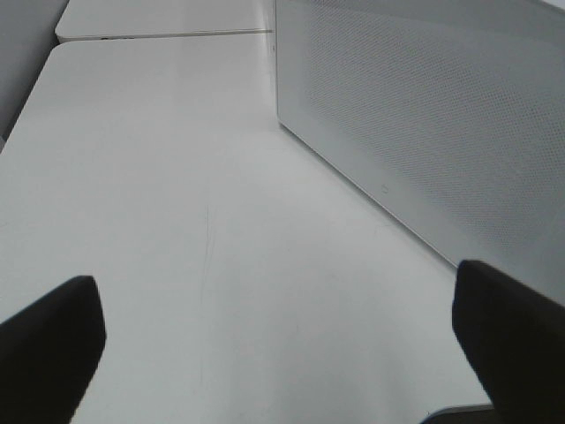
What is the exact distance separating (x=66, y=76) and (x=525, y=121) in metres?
0.60

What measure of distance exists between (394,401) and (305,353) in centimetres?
7.7

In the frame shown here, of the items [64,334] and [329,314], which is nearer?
[64,334]

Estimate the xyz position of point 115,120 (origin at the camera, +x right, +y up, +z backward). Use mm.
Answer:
(-215, 94, -570)

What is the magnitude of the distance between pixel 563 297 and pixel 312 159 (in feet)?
0.92

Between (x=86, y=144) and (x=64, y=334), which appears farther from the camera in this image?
(x=86, y=144)

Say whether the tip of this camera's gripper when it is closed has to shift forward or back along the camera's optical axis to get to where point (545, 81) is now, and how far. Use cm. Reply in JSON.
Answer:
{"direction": "forward", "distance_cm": 13.6}

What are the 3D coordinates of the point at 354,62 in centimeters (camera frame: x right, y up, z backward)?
(6.4, 11.3, -38.0)

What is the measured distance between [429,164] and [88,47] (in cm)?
56.6

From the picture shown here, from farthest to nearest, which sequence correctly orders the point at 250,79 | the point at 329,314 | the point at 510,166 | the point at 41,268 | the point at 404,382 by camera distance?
the point at 250,79, the point at 41,268, the point at 329,314, the point at 404,382, the point at 510,166

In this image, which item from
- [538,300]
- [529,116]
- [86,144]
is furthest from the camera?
[86,144]

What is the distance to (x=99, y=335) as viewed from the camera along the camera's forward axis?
0.12 m

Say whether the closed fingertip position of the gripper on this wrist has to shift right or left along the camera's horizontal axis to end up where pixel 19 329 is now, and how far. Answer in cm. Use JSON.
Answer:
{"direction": "left", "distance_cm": 5.3}

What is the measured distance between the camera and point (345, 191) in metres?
0.48

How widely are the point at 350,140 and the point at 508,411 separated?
1.169 feet

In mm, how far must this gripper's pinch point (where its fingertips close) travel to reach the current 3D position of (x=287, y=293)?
289

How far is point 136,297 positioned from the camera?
0.41m

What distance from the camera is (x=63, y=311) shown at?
10.0cm

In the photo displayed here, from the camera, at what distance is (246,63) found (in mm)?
640

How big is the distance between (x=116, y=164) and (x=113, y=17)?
0.35 meters

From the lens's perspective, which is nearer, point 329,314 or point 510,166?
point 510,166

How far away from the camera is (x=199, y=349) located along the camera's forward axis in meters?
0.37

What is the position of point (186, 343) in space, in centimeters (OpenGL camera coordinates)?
(-8.1, -12.9, -37.7)

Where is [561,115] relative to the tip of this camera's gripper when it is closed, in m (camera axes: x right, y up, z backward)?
(0.164, 0.077, -0.137)

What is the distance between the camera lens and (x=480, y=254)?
366mm

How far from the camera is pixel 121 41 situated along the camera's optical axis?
691 mm

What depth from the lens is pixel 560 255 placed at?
0.989 feet
